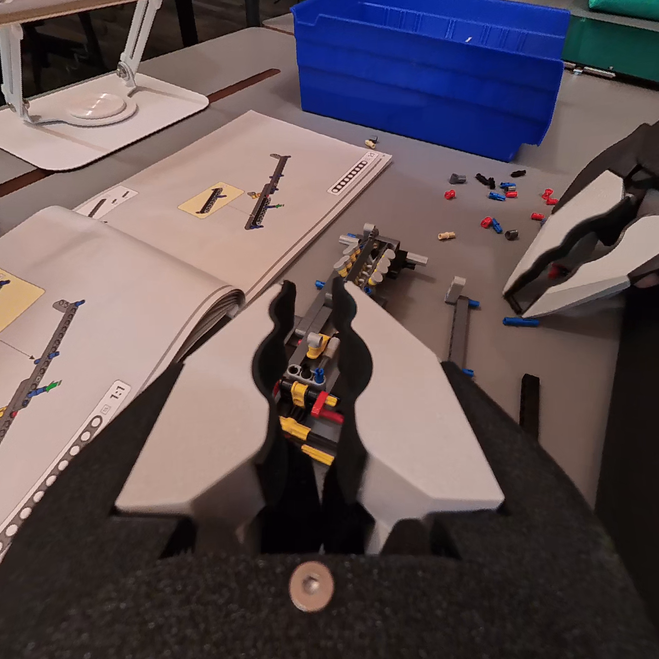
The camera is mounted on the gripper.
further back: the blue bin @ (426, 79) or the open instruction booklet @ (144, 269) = The blue bin.
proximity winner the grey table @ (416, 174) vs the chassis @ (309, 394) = The chassis.
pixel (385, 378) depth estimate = 9.2 cm.
